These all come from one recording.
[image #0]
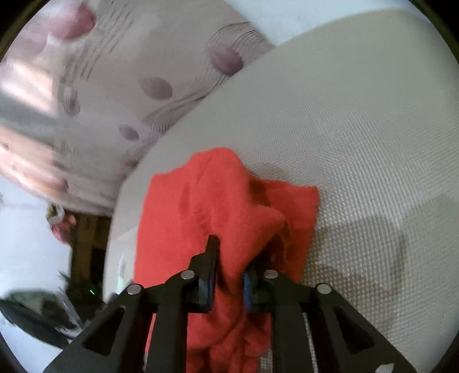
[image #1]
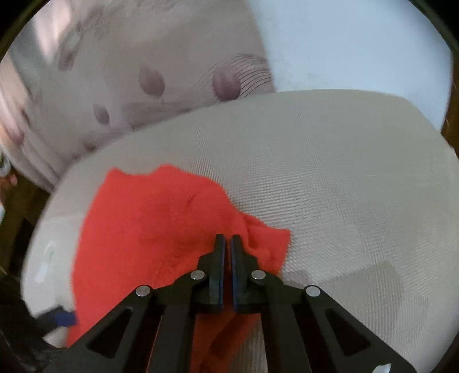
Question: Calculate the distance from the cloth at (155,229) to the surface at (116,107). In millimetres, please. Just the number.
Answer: 429

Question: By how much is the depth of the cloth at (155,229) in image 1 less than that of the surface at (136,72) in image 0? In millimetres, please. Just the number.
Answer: 138

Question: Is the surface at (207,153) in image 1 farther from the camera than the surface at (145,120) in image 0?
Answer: No.

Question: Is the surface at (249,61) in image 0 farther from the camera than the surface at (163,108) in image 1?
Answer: No.

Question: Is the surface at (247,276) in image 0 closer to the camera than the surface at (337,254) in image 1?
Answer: Yes.

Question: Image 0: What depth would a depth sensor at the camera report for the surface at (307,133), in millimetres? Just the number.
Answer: 143

